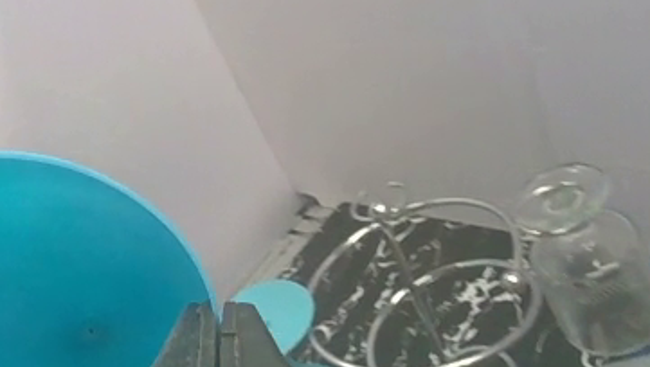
From the camera's viewpoint, the farther of point 571,313 and point 359,288 is point 359,288.
Straight-line distance, point 224,35 to point 359,288: 339 millimetres.
Taking depth into account, point 571,313 and point 530,162 are 296 millimetres apart.
The photo places point 224,35 at a depth of 933 millimetres.
Between point 400,322 and point 622,137, the object deeper in the scene is point 400,322.
The distance from the camera to point 447,161 is 852 millimetres.
A string stretched from point 400,322 to point 622,137 would measure 276 millimetres.
